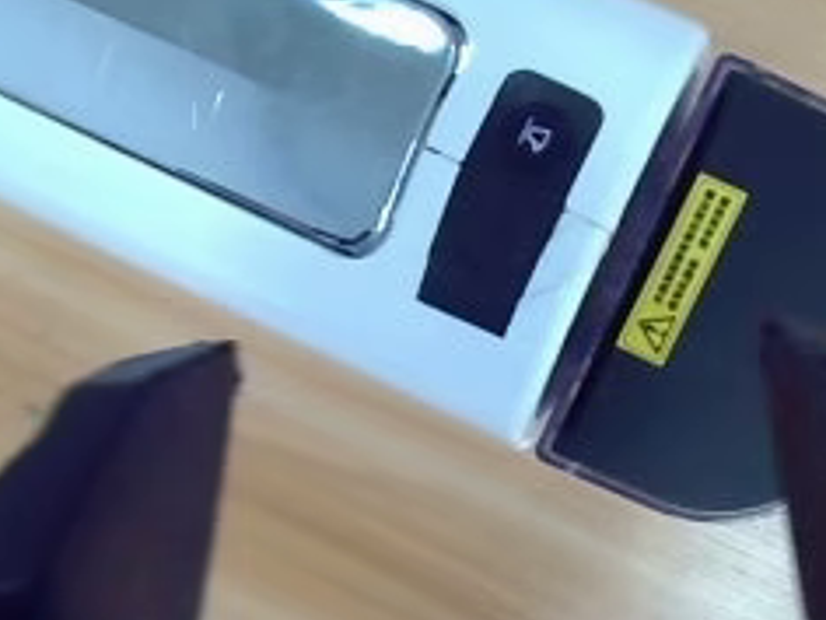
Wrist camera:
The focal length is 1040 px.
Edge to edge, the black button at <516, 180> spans 2.0 centimetres.
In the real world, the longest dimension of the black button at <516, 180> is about 4.7 centimetres.
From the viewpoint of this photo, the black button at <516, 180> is 19.3 centimetres away.
